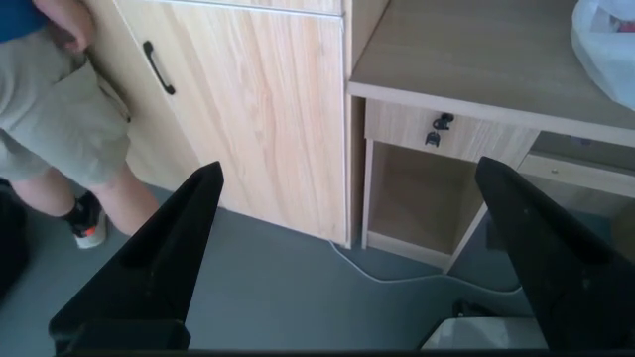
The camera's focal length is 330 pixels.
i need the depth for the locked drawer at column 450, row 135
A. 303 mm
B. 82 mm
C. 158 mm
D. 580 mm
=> D. 580 mm
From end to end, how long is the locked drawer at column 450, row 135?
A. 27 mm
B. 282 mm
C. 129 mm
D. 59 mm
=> B. 282 mm
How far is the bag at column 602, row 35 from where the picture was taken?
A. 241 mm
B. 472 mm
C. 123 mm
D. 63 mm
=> B. 472 mm
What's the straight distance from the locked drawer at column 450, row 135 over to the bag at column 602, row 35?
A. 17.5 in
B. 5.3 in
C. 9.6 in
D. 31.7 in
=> C. 9.6 in
